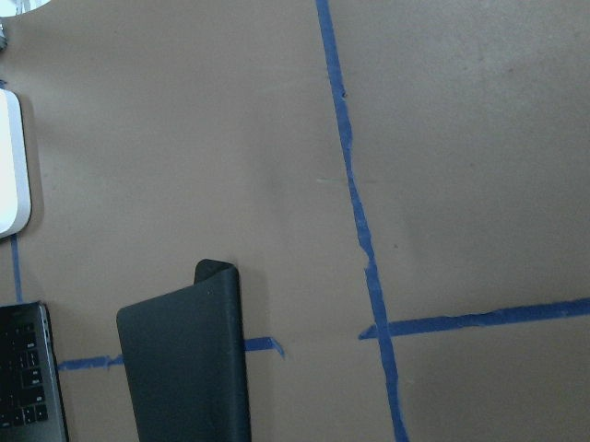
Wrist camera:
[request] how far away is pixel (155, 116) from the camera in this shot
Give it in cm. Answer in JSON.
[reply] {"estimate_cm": 40.2}
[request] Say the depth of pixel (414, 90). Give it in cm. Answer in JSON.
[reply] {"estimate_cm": 30.4}
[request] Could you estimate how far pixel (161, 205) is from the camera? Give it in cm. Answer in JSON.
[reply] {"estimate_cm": 39.3}
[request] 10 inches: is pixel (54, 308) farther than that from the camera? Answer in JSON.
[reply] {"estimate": true}
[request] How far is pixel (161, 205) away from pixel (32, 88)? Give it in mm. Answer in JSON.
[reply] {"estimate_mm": 235}
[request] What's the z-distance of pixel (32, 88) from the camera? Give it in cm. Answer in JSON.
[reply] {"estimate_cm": 47.8}
